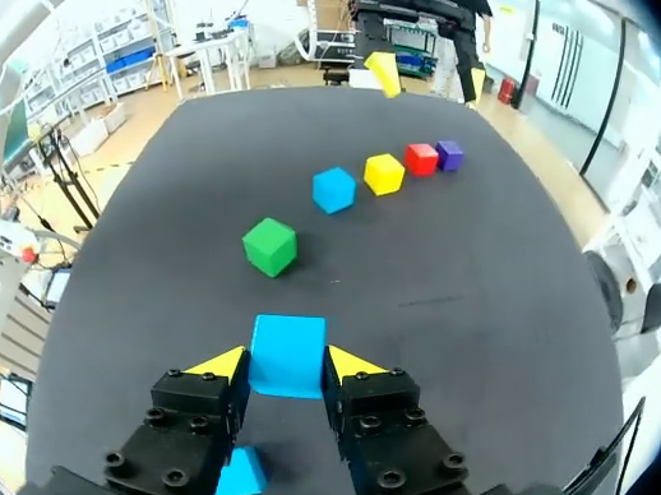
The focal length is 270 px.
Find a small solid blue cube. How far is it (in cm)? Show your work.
Position in the image: (333, 185)
Opposite edges: (314, 198), (355, 180)
Size in pixels = √((355 - 314)² + (198 - 180)²) = 45 px
Physical size ≈ 4.4 cm
Depth = focal length · physical size / size in pixels = 270 · 4.4 / 45 = 26.4 cm
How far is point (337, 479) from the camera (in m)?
0.126
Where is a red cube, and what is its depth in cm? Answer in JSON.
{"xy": [421, 156], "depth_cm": 27.9}
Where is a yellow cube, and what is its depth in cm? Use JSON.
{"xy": [384, 171], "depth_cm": 26.0}
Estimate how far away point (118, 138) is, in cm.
220.6
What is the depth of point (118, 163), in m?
1.860
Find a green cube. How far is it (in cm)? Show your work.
Position in the image: (271, 241)
Opposite edges: (252, 264), (289, 227)
Size in pixels = √((289 - 252)² + (264 - 227)²) = 52 px
Physical size ≈ 4.3 cm
Depth = focal length · physical size / size in pixels = 270 · 4.3 / 52 = 22.3 cm
